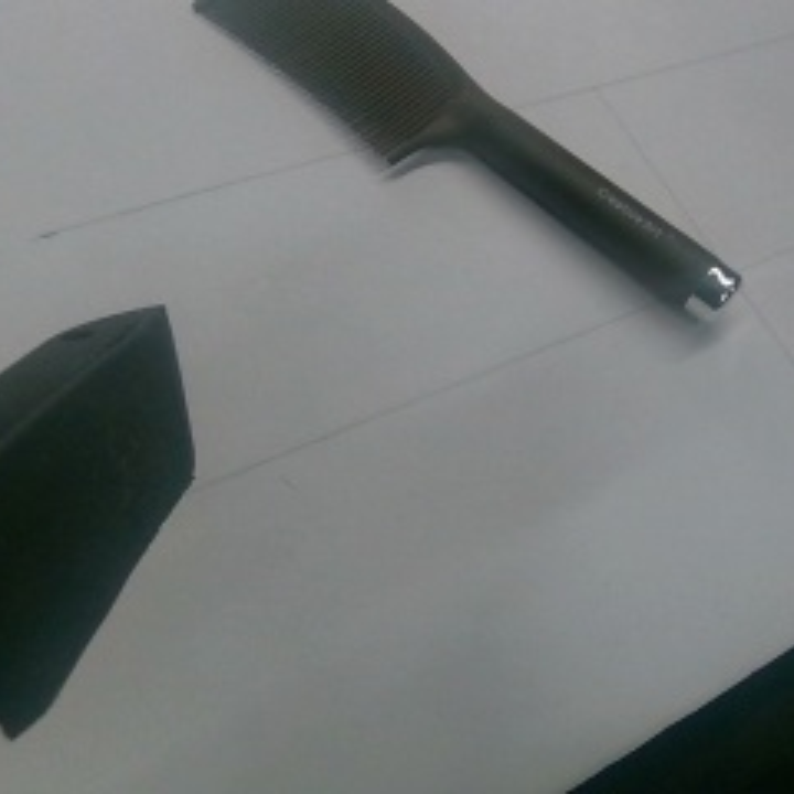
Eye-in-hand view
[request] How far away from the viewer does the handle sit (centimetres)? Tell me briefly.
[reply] Estimated at 22.9 cm.
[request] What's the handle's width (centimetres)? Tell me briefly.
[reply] The handle: about 1.9 cm.
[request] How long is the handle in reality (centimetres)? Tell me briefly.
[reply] Somewhere around 10.8 cm.
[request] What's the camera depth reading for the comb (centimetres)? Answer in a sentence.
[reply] The camera is 25.5 cm from the comb.
